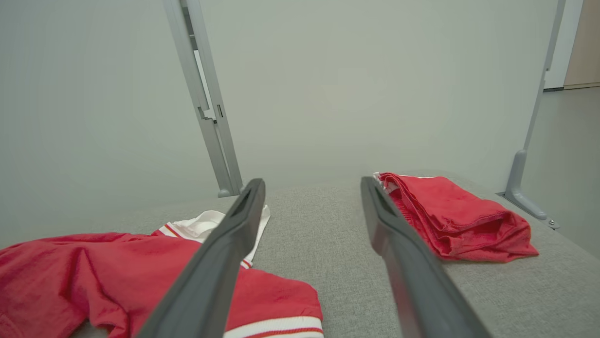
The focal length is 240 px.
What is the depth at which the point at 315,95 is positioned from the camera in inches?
26.19

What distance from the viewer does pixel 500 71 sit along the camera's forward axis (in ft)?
2.184

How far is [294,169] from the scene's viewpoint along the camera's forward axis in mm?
754

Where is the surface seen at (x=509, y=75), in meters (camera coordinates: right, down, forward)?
(0.614, -0.273, 0.672)

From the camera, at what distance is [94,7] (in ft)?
1.817

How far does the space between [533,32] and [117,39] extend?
111.3cm

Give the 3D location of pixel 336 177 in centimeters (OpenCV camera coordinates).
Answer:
(11.7, 2.7, 77.1)

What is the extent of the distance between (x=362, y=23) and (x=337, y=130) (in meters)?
0.283

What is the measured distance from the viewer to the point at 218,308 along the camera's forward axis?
6.4 cm

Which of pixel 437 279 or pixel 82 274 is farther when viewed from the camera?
pixel 82 274

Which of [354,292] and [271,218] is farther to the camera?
[271,218]

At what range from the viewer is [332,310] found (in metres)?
0.225

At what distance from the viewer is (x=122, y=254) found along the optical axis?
25.4cm

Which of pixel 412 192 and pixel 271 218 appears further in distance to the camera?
pixel 271 218

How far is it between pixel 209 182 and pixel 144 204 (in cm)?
22.8

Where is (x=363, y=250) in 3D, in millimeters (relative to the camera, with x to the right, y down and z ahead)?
(76, 97, 287)

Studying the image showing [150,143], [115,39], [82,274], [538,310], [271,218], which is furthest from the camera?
[150,143]

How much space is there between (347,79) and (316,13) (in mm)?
180

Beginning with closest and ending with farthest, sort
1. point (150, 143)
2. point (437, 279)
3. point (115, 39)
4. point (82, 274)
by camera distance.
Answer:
point (437, 279)
point (82, 274)
point (115, 39)
point (150, 143)

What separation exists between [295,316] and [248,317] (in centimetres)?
3.7

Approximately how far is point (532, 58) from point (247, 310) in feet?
3.138

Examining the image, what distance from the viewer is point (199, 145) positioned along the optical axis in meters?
0.707

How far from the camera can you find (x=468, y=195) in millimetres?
336
